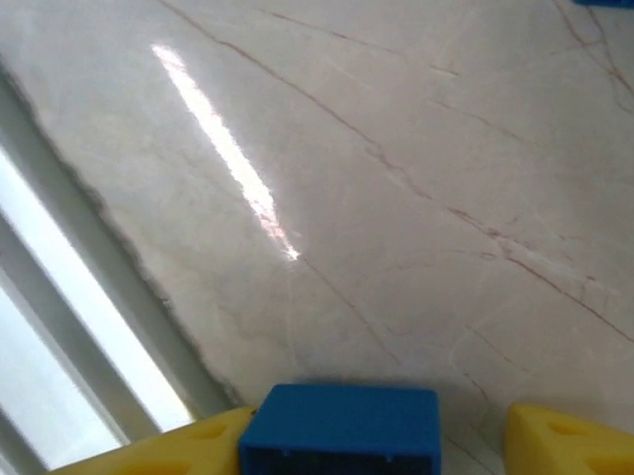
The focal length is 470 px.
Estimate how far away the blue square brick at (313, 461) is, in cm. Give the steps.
Real size ~ 3.2 cm
Edge pixels: (240, 461), (440, 461)
Size in the image = 440 - 240 = 200 px
Depth = focal length * real size / size in the image = 470 * 3.2 / 200 = 7.5 cm
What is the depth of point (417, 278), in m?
0.088
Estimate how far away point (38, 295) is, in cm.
9.6
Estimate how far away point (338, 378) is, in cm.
9.4
